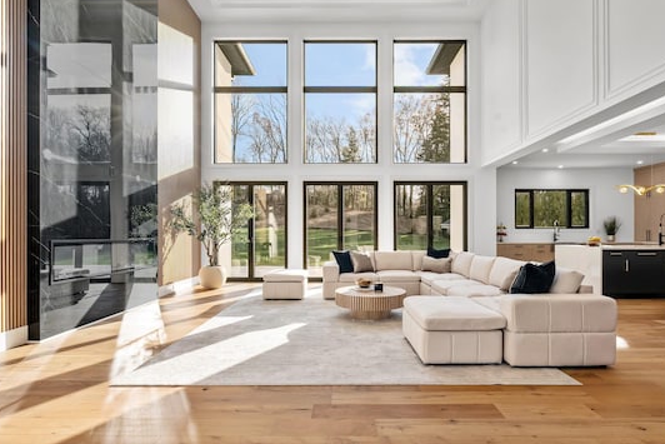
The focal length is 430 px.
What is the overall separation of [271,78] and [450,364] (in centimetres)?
788

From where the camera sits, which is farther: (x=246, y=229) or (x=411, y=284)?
(x=246, y=229)

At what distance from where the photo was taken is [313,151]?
9.61 metres

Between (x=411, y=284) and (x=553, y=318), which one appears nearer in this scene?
(x=553, y=318)

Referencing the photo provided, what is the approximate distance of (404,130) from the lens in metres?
9.57

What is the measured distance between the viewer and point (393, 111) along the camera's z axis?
374 inches

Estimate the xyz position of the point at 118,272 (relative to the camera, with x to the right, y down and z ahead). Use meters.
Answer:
(-2.96, 0.69, 5.92)

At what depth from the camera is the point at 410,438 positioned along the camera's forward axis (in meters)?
2.31

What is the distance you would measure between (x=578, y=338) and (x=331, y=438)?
2.37m

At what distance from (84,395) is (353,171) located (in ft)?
23.8

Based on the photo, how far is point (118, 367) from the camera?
3.61 meters

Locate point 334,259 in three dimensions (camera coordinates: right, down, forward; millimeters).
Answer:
(36, 669, 7530)

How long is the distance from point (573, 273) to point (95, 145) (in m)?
5.71

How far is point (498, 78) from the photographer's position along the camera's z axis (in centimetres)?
809

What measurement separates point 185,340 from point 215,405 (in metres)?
1.75

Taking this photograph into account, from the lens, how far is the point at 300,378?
3246mm

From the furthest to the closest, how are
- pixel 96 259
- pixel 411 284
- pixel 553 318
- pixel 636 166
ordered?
1. pixel 636 166
2. pixel 411 284
3. pixel 96 259
4. pixel 553 318

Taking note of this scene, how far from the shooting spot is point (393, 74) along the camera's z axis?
31.1 feet

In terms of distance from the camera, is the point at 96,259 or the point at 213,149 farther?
the point at 213,149

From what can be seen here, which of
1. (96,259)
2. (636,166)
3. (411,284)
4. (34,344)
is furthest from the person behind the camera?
(636,166)

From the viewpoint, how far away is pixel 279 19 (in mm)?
9377

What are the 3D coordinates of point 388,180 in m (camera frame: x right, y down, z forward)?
(1.24, -0.91, 9.45)

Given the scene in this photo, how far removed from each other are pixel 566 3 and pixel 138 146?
6.27 m
